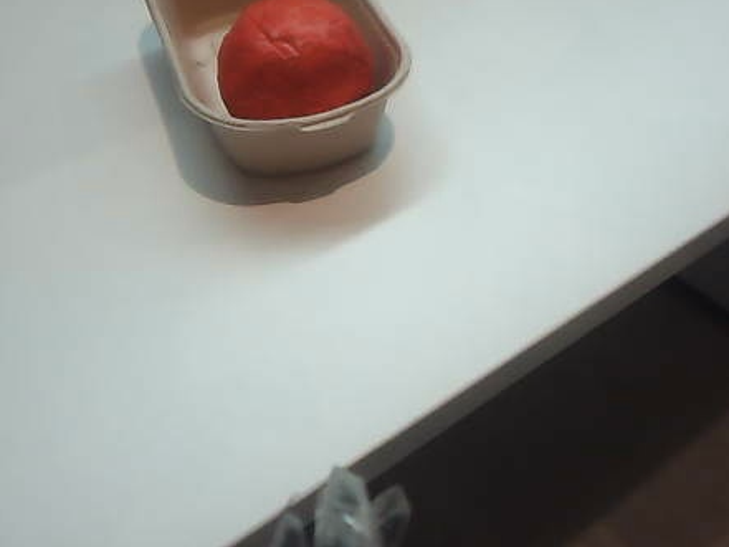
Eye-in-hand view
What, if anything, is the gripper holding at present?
The gripper is not holding anything.
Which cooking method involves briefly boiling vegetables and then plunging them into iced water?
Blanching
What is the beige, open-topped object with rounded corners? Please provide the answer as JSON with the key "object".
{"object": "container"}
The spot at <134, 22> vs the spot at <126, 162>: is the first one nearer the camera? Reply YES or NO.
NO
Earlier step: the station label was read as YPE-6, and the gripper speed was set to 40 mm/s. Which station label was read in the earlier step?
The station label was read as YPE-6.
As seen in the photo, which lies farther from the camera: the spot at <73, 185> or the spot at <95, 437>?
spot at <73, 185>
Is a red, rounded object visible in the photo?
Yes, it is.
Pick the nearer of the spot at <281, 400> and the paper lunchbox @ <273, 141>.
spot at <281, 400>
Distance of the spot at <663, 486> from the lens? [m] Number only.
1.112
